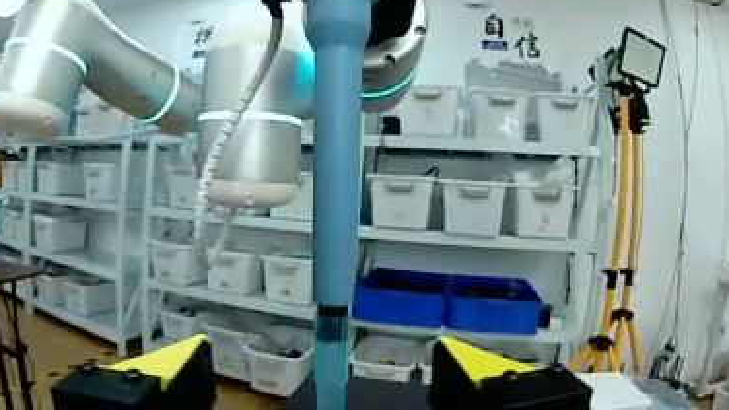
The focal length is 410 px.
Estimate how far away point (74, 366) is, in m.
1.93
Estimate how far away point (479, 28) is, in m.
2.22
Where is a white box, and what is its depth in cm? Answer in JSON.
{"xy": [401, 197], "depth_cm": 174.6}
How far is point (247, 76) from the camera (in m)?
0.35
